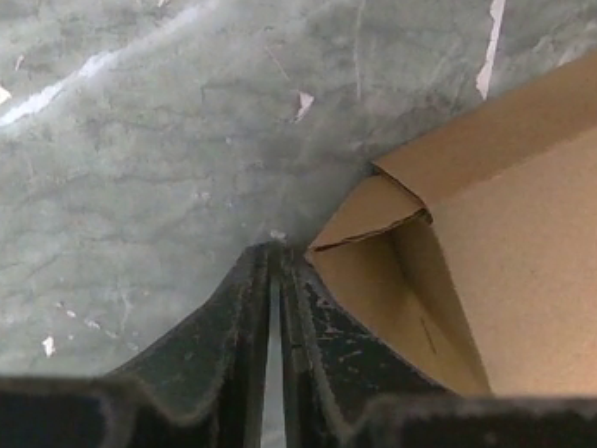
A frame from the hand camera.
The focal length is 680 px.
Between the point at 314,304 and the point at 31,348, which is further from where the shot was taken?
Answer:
The point at 31,348.
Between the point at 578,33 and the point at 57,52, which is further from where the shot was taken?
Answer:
The point at 578,33.
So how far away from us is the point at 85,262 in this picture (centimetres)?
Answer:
14.4 cm.
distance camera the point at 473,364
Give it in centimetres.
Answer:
14.4 cm.
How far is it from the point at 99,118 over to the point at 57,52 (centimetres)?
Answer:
1.5 cm.
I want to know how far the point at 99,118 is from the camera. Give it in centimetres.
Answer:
13.3 cm.
